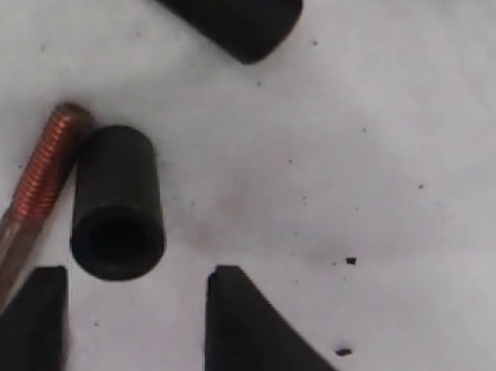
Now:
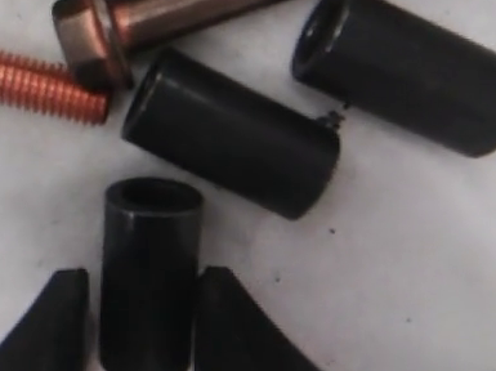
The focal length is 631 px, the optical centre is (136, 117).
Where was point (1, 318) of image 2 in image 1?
[0, 99]
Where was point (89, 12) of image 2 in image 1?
out of view
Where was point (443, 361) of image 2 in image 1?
[382, 171]
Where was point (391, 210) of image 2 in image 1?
[365, 30]
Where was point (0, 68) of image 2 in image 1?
out of view
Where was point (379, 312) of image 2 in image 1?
[337, 123]
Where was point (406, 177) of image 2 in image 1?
[385, 0]
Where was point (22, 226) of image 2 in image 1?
[30, 10]
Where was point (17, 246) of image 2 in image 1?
[22, 30]
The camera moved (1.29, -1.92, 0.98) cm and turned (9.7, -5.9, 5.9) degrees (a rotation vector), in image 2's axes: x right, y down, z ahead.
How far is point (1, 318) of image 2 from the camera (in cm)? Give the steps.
Same point in image 1: (0, 99)
Lens distortion: small
Corrected for the turn = (0, 99) rotated by (-9.7, 5.9, -5.9) degrees = (70, 216)
Parallax in y = 216 - 318 = -102 px
Pixels from centre = 216 - 117 = 99 px
Depth = (focal length * move down - pixels from centre * move ahead) / parallax = (631 * (-1.92) - 99 * 0.98) / (-102) = (-1211.52 - 97.02) / (-102) = -1308.54 / (-102) = 12.8 cm
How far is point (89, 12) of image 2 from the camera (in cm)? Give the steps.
Same point in image 1: out of view, so can't triangulate
Depth by eye ~ 9.8 cm
